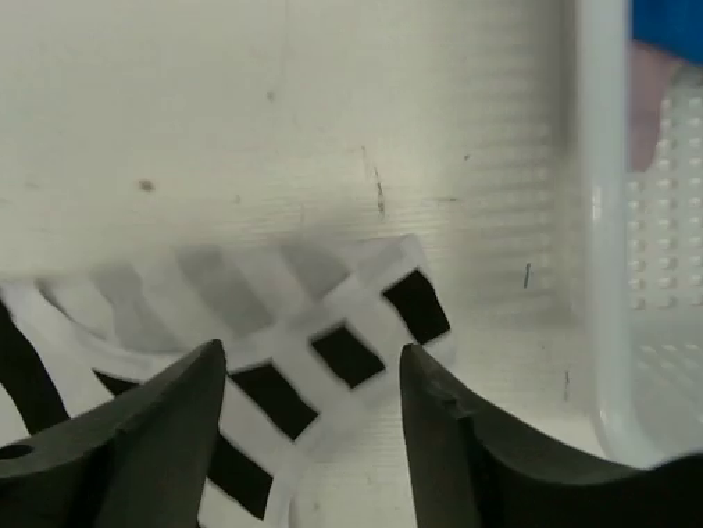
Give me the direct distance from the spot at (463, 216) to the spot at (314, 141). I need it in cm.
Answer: 8.2
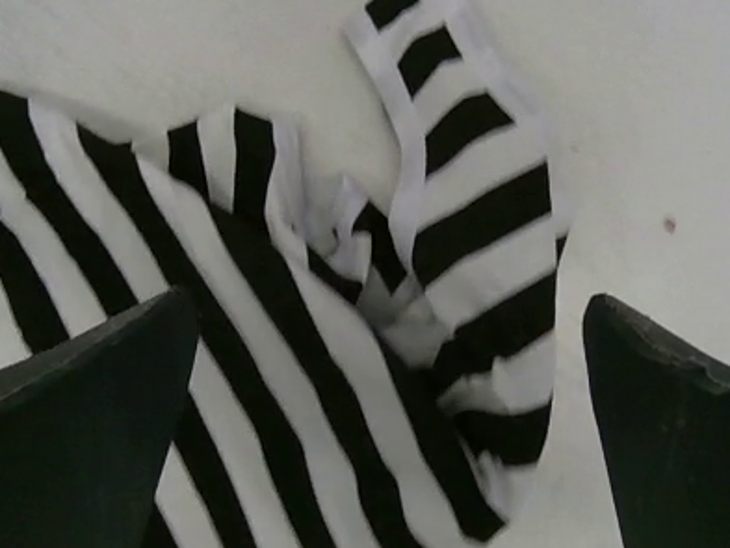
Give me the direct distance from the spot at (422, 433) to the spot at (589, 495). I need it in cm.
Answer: 9.9
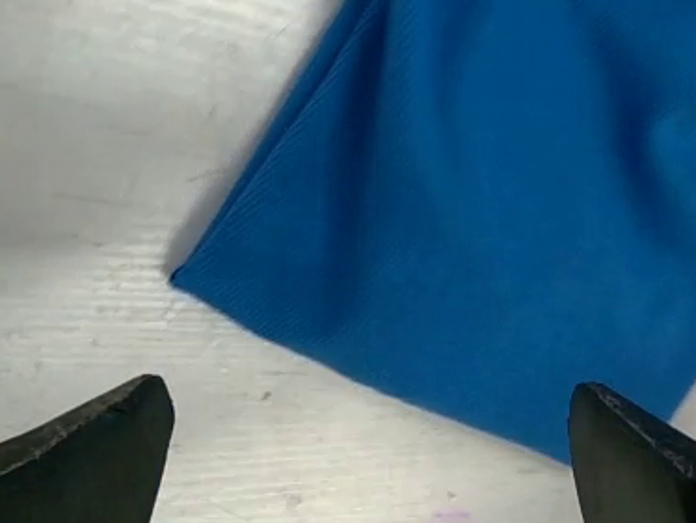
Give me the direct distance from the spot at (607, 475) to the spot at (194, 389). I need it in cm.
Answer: 13.2
